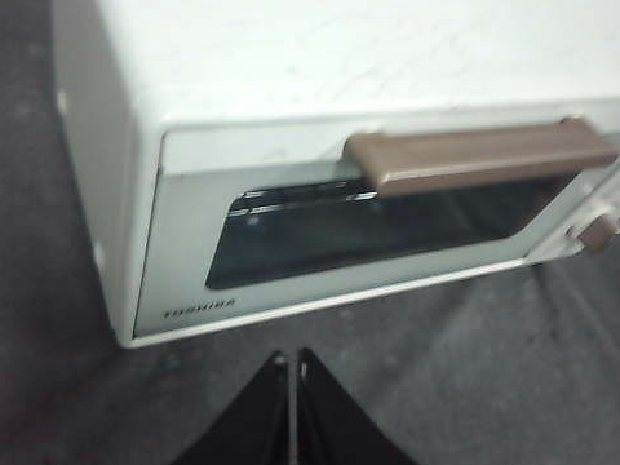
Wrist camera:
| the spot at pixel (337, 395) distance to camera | 10 cm |
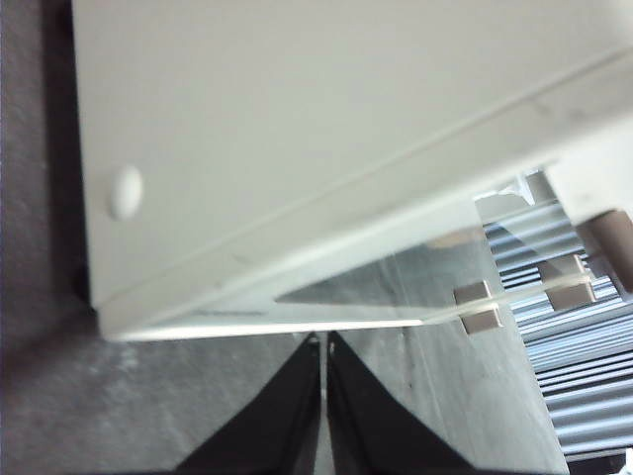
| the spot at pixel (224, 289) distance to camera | 13 cm |
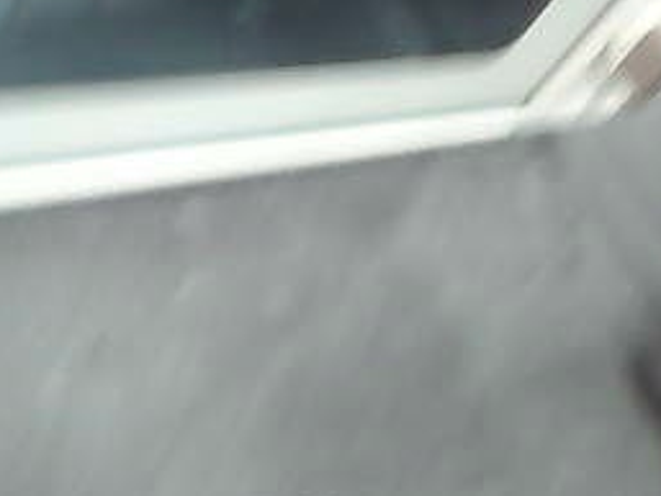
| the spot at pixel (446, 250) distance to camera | 47 cm |
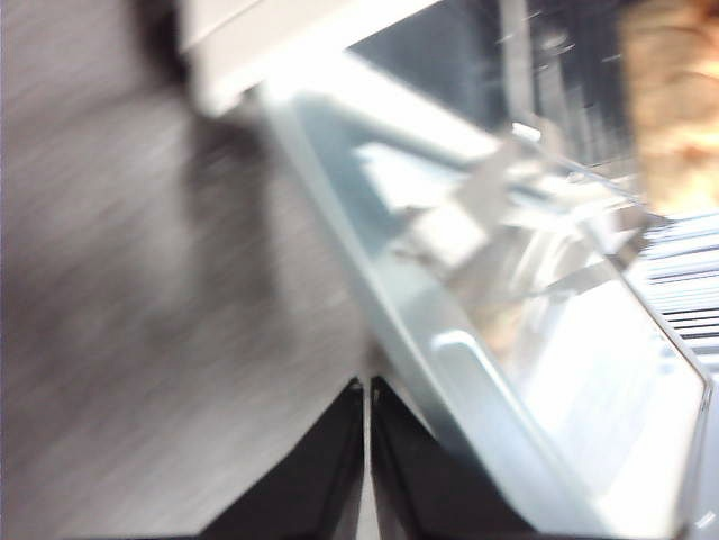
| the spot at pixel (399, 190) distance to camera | 21 cm |
